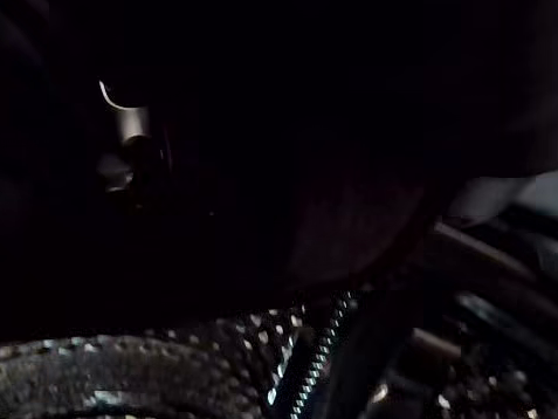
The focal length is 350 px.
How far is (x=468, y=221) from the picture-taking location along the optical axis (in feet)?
0.382

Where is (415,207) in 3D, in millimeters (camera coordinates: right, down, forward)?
(35, 0, 90)

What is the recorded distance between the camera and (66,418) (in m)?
0.414

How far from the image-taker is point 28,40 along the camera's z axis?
0.079 m

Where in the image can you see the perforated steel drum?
(132, 384)

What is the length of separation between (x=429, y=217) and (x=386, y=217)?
0.037 feet

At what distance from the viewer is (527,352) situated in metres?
0.129

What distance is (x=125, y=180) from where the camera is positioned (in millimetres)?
92

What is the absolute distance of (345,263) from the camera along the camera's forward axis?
10.1 centimetres

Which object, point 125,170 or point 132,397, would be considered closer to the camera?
point 125,170

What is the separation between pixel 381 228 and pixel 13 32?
97mm

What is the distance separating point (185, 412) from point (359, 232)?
45.3 cm

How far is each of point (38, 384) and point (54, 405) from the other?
3.3cm

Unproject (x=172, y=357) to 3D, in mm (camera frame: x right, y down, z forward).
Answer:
(-127, 177, 425)

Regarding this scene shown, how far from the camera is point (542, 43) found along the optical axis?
60 millimetres

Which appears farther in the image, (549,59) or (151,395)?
(151,395)

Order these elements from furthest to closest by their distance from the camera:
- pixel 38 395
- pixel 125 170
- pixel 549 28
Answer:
1. pixel 38 395
2. pixel 125 170
3. pixel 549 28

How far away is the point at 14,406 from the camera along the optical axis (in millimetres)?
394
